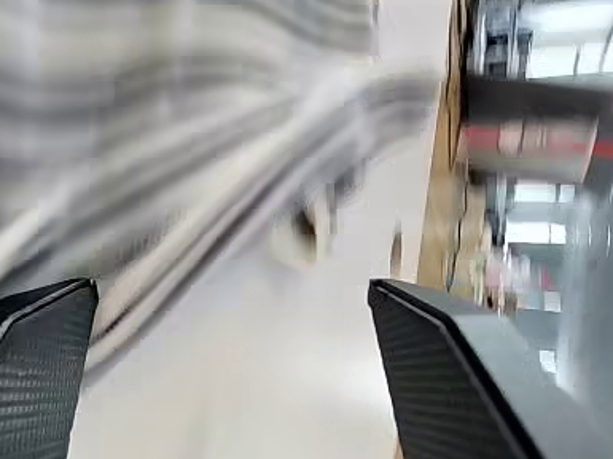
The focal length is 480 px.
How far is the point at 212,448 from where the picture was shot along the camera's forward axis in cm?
15.7

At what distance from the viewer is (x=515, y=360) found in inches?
2.59

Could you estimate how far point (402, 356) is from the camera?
8.8 cm

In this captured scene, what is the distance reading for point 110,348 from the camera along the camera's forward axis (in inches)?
3.96

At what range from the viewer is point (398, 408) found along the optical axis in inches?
3.63

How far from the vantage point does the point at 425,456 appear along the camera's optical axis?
0.080 metres

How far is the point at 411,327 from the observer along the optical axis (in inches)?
3.24

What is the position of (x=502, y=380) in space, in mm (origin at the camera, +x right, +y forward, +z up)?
(24, 63, -19)

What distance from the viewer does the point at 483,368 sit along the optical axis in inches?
2.53

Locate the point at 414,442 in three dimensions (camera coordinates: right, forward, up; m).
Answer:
(0.019, 0.085, -0.037)

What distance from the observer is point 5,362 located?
0.062 metres
